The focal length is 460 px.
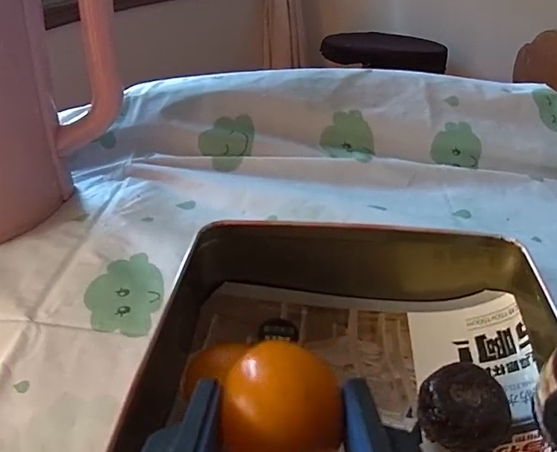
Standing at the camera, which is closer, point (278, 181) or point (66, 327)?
point (66, 327)

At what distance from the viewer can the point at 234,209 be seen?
0.997 ft

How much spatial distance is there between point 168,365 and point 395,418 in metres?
0.090

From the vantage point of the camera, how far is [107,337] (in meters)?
0.204

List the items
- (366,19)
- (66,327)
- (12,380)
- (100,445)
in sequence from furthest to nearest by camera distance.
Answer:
(366,19) > (66,327) > (12,380) > (100,445)

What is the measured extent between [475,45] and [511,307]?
243.2 centimetres

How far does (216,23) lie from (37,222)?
1.762 m

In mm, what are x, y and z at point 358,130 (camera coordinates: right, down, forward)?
(65, -78, 364)

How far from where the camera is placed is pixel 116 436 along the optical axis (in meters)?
0.110

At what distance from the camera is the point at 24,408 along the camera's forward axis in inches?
6.49

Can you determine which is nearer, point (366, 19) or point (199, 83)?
point (199, 83)

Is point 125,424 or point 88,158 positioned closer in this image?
point 125,424

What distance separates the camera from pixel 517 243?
18.6 cm

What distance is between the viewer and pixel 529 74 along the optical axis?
5.461ft

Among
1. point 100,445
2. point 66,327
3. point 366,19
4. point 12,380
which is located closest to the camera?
point 100,445

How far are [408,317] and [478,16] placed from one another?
7.988 feet

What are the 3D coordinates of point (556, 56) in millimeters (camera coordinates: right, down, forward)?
(961, -623, 1307)

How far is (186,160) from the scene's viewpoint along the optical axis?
35.0cm

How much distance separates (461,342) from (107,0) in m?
0.310

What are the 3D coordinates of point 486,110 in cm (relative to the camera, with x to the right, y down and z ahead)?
(18.3, -10.7, 36.8)

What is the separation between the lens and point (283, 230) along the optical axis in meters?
0.205

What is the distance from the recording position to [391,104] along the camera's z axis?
1.218ft

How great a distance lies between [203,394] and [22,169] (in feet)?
0.856
